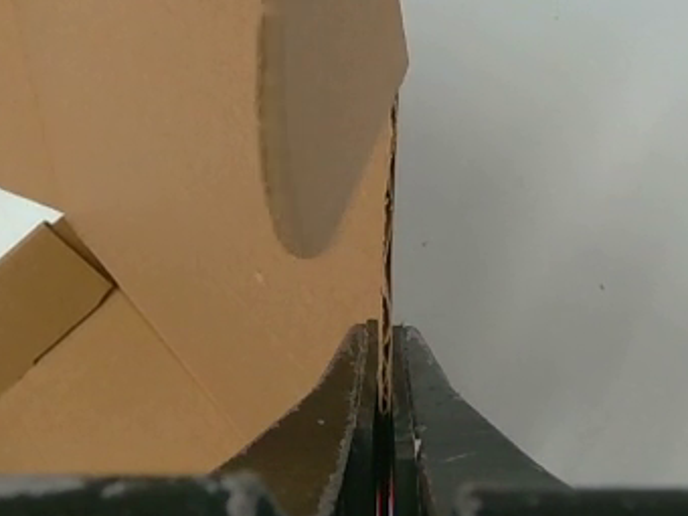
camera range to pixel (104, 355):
427 mm
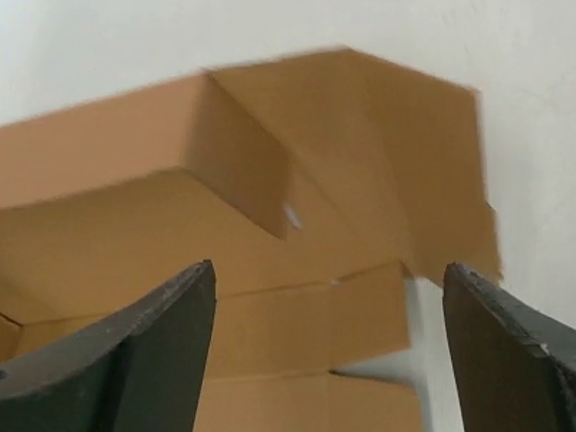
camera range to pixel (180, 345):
121 mm
